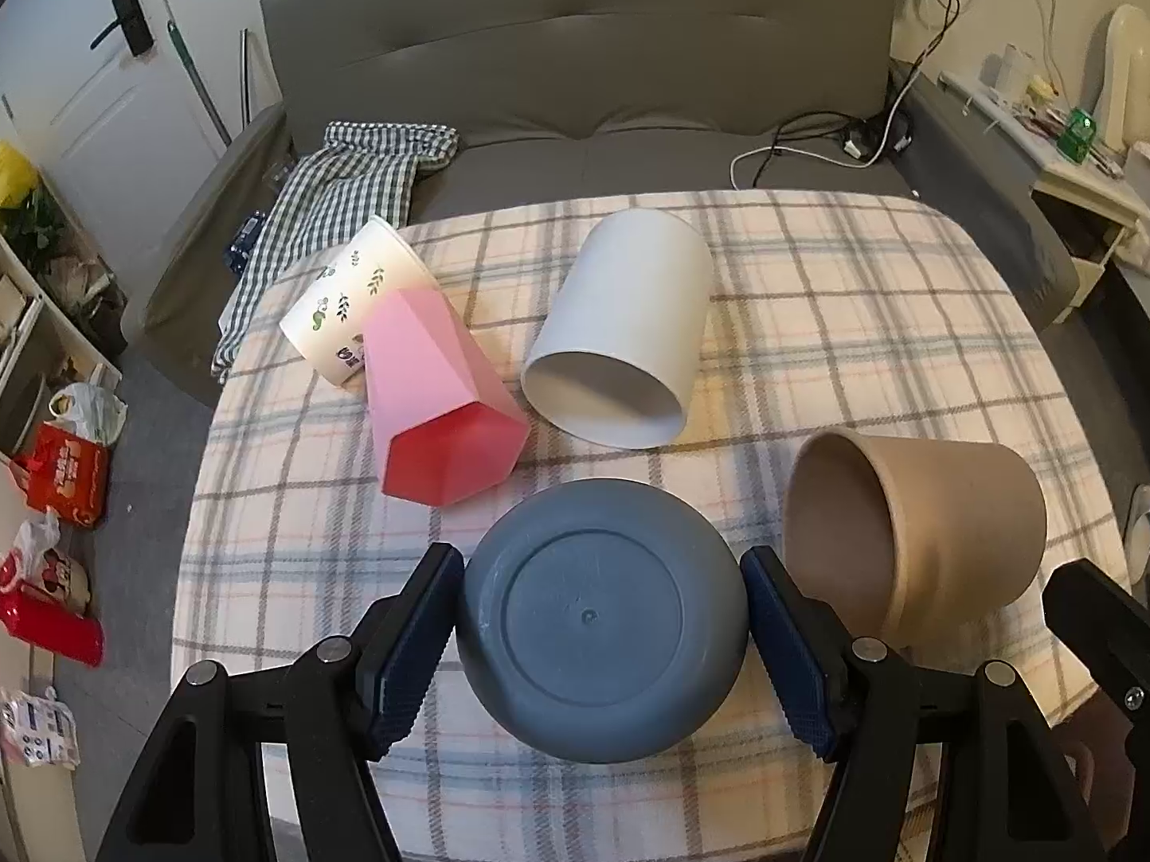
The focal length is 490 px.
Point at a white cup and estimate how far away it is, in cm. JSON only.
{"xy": [619, 326], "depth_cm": 17.8}
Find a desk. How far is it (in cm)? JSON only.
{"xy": [858, 326], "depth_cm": 25.7}
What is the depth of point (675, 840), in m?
0.139
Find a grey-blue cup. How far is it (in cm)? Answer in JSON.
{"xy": [599, 622], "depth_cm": 9.3}
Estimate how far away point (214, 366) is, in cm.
52.6
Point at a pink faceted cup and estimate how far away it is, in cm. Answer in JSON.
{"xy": [440, 406], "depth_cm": 17.4}
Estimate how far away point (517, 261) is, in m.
0.298
